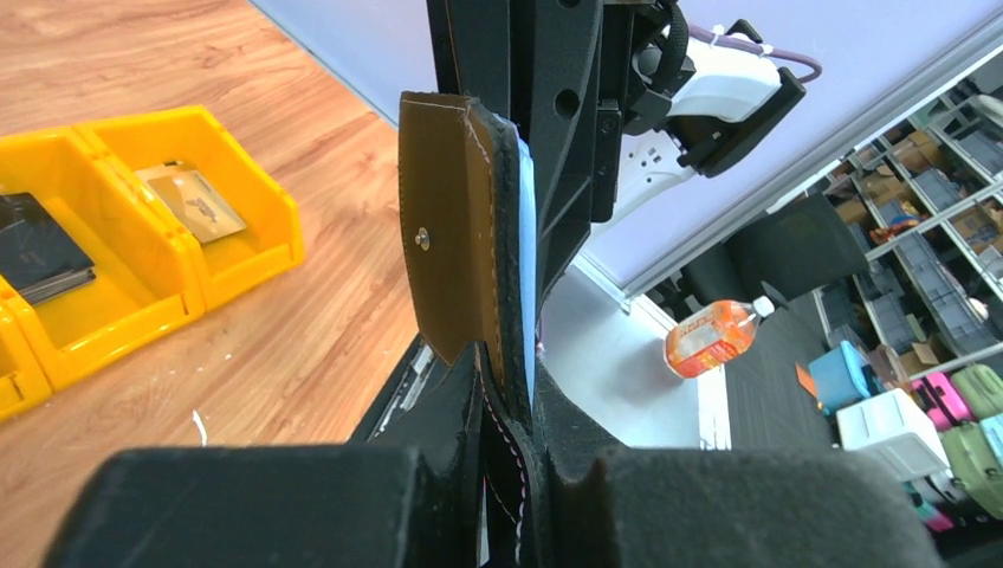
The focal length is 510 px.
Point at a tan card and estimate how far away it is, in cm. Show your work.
Location: (195, 201)
Opposite edges: (160, 164), (227, 236)
Size in the image = √((227 - 160)² + (236 - 164)²) = 98 px
Real size ≈ 10.0 cm
Depth = focal length × real size / size in the image = 510 × 10.0 / 98 = 52.0 cm
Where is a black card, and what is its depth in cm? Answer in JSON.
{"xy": [37, 243], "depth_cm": 40.3}
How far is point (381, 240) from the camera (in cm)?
67.4
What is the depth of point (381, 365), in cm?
57.1
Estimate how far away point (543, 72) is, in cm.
16.4
